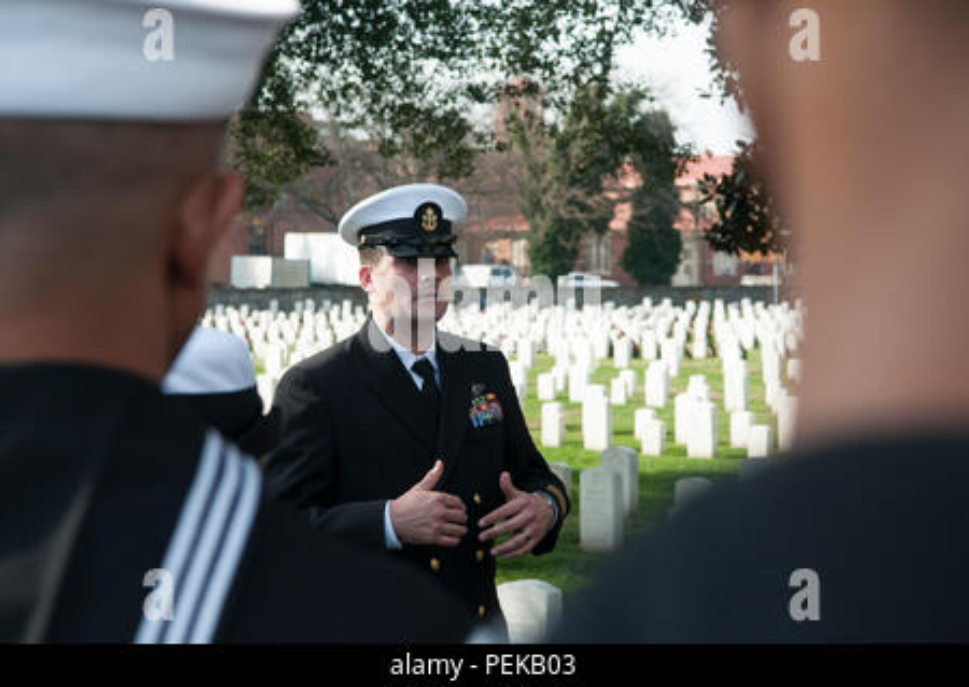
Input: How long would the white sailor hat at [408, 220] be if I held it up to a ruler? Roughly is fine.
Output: 0.3 m
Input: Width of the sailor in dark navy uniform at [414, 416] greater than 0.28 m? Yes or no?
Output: yes
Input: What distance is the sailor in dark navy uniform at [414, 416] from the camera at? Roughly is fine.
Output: 3.4 m
